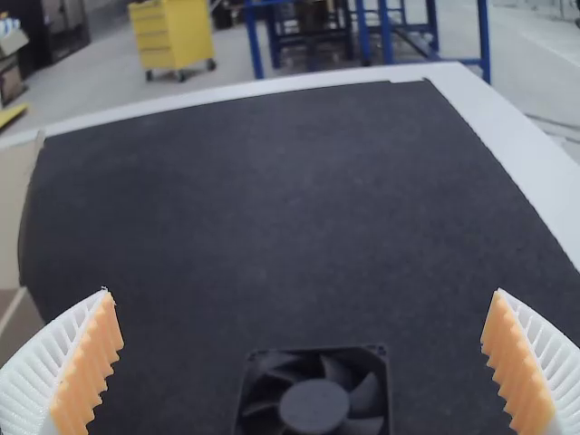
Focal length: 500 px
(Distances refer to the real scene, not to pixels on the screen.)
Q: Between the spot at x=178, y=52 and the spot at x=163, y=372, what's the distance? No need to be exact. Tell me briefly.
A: Straight-line distance, the spot at x=178, y=52 to the spot at x=163, y=372: 421cm.
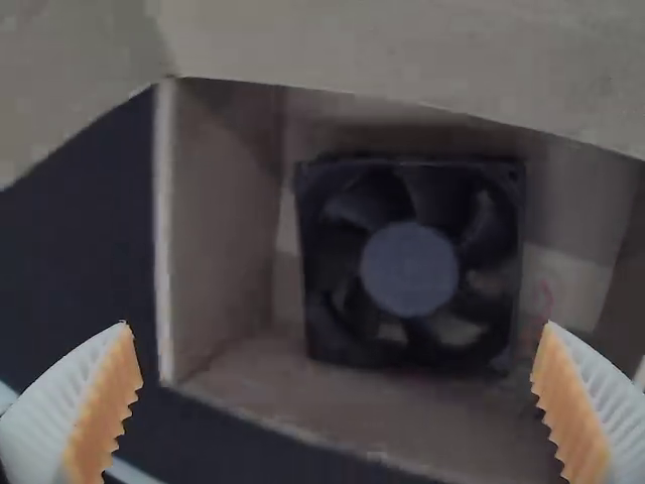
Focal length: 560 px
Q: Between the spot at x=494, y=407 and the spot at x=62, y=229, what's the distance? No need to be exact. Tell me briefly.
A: Straight-line distance, the spot at x=494, y=407 to the spot at x=62, y=229: 29cm.
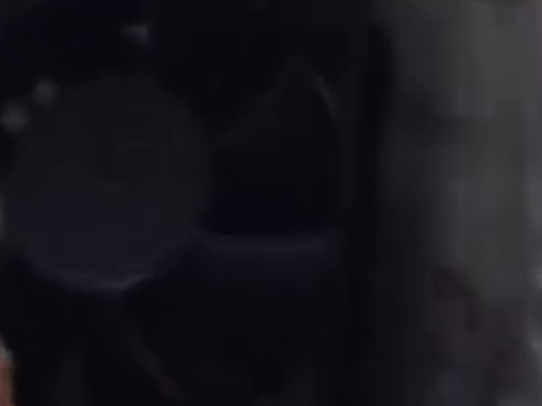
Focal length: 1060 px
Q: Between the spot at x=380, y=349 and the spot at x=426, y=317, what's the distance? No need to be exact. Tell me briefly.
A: Straight-line distance, the spot at x=380, y=349 to the spot at x=426, y=317: 1cm.
